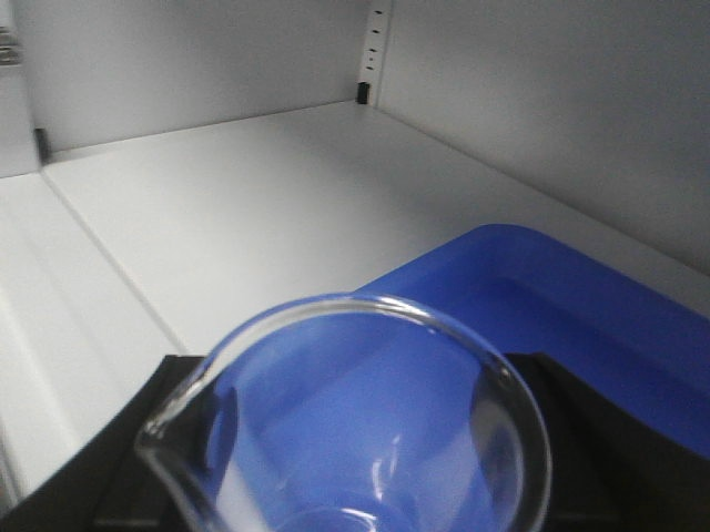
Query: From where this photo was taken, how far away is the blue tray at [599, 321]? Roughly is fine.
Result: 367 millimeters
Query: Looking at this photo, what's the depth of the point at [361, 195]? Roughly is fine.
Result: 471 millimeters
